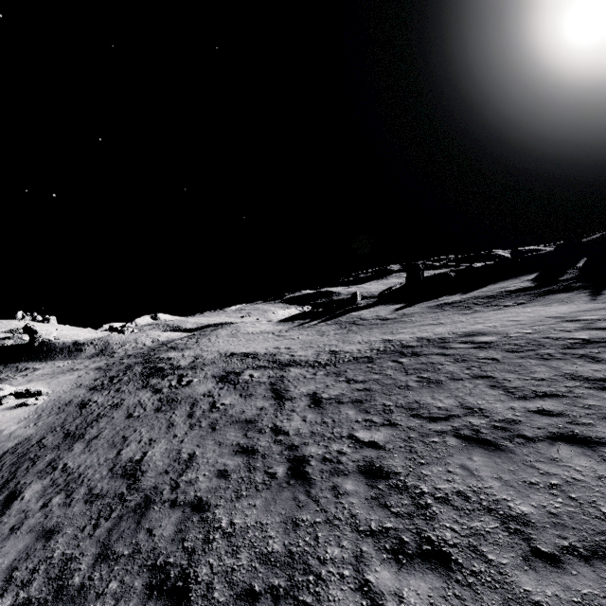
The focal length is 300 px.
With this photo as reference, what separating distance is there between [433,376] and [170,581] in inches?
377

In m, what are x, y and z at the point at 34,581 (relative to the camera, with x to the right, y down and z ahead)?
(-5.48, 5.69, 6.19)

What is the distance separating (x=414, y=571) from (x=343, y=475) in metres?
2.60

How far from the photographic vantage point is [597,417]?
653cm

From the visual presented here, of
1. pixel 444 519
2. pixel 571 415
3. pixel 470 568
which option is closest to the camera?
pixel 470 568

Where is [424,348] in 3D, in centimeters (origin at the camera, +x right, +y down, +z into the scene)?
(625, 236, 1556)

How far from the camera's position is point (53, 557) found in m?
6.78

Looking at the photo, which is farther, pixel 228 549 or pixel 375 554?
pixel 228 549

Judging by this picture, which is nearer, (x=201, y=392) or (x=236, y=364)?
(x=201, y=392)

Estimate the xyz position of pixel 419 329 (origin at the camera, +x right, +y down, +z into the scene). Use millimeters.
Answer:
(8304, 1849, 21516)

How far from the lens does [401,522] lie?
5.14 meters

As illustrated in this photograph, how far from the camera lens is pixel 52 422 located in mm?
16750

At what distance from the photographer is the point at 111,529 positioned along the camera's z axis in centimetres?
718

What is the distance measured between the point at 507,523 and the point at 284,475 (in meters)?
4.61

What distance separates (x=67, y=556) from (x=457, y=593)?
7929 mm

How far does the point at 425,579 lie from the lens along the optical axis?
4109 millimetres

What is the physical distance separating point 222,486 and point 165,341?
144ft

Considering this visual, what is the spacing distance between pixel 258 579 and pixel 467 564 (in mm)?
3122

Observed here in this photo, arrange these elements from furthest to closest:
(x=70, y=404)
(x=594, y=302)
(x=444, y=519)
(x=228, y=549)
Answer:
(x=70, y=404) > (x=594, y=302) > (x=228, y=549) > (x=444, y=519)

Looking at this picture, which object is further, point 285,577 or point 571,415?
point 571,415

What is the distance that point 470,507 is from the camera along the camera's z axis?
5066mm

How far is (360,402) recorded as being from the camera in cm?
1054

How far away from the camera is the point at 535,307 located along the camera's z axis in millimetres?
19156
